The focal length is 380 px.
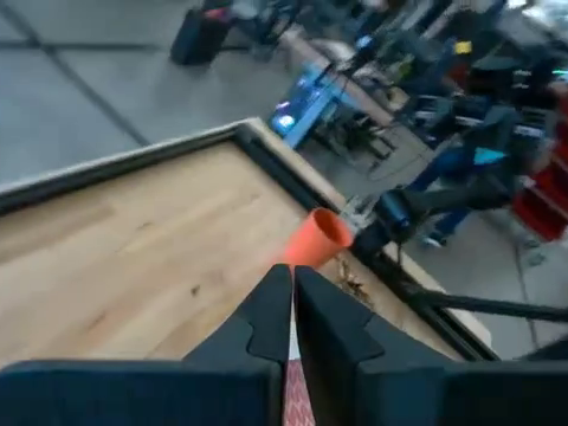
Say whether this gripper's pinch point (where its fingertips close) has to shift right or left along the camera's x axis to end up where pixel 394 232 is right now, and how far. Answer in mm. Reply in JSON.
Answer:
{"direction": "right", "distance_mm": 207}

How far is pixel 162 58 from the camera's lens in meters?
2.821

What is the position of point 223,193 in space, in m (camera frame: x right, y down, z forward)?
(-0.110, -0.035, 0.684)

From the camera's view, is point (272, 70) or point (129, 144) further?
point (272, 70)

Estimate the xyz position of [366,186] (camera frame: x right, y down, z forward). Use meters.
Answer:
(0.661, -0.216, 3.169)

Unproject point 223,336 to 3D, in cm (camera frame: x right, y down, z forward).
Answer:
(-1.1, 2.2, 6.9)

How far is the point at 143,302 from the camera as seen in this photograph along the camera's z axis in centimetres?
44.7

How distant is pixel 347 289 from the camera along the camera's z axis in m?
0.698

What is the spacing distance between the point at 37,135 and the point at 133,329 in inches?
62.50

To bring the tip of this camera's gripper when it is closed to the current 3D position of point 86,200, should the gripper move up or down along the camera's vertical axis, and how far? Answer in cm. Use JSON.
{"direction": "up", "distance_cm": 3.7}

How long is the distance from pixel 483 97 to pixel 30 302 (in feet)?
2.099

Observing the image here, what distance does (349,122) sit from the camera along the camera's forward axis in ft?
10.950

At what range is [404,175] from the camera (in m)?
3.632

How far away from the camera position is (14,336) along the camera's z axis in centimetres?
34.4

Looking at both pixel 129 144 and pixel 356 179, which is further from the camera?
pixel 356 179

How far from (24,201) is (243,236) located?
12.58 inches

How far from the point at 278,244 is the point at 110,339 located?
1.124 ft

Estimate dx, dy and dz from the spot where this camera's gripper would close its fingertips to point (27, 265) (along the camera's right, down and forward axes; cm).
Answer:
(-28.2, 3.7, 28.6)

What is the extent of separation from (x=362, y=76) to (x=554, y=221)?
2.385 meters

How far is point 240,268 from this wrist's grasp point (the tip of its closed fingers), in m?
0.480

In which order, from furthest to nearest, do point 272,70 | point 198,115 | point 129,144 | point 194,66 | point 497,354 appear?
1. point 272,70
2. point 194,66
3. point 198,115
4. point 129,144
5. point 497,354

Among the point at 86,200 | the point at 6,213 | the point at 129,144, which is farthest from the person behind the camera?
the point at 129,144

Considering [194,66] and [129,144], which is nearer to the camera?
[129,144]

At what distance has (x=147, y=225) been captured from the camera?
0.532 m

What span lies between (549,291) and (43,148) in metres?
4.424

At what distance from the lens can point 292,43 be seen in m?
2.186

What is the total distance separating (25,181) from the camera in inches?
17.68
